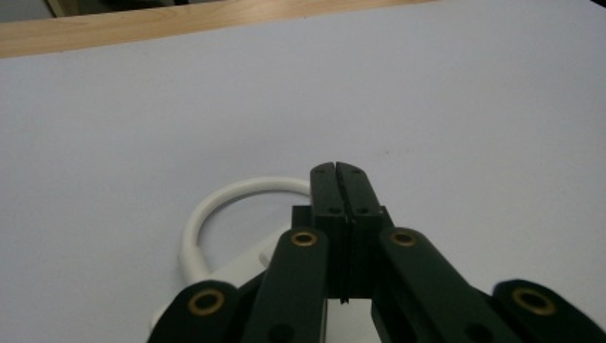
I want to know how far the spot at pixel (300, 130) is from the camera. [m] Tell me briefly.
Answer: About 0.198 m.
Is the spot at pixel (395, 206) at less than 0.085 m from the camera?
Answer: no
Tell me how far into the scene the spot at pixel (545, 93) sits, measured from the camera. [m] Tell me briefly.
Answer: 0.256 m.
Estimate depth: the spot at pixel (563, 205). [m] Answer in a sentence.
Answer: The camera is 0.181 m from the spot at pixel (563, 205).
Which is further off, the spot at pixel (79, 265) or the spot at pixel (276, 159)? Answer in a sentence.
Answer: I think the spot at pixel (276, 159).
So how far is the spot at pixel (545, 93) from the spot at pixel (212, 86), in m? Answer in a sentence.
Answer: My estimate is 0.269 m.
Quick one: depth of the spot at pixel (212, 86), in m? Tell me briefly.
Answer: 0.217 m.
